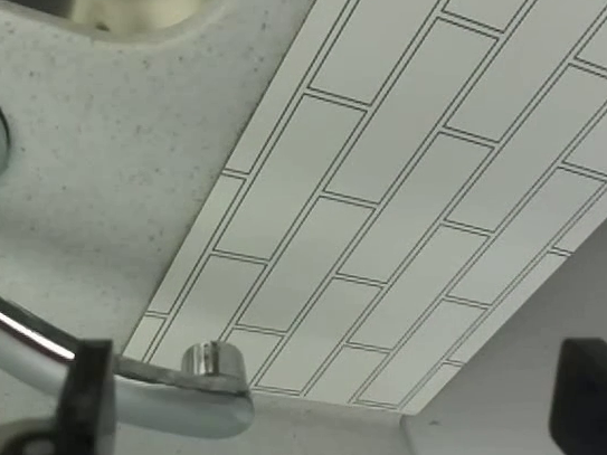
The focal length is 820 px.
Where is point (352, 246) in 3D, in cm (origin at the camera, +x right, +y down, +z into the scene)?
(2.4, 1.0, 43.7)

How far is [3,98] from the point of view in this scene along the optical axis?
32.4cm

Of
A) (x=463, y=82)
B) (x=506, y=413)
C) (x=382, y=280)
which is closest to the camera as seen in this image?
(x=463, y=82)

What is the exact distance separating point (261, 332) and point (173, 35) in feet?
0.639

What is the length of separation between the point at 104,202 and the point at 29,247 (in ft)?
0.146

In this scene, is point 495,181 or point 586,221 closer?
point 495,181

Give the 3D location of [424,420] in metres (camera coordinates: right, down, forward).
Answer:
(0.081, 0.133, 0.577)

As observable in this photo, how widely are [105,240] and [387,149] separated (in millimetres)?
141

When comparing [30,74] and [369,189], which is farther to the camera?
[369,189]

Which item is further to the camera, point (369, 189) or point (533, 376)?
point (533, 376)

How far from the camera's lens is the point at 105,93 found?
13.24 inches

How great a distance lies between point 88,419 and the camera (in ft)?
0.399

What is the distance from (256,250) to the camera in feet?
1.375

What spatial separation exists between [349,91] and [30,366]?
195 mm

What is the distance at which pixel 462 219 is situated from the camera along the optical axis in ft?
1.466

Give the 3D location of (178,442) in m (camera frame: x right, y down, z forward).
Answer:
(-0.070, 0.121, 0.453)

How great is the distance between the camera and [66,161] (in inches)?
13.87

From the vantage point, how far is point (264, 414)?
0.509 metres

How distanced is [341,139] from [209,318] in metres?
0.127

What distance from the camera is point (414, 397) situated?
1.816 feet

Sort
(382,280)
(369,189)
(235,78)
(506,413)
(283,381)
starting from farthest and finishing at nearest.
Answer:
(506,413) > (283,381) > (382,280) > (369,189) > (235,78)

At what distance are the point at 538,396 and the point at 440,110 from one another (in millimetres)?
227

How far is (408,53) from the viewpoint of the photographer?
0.365 m
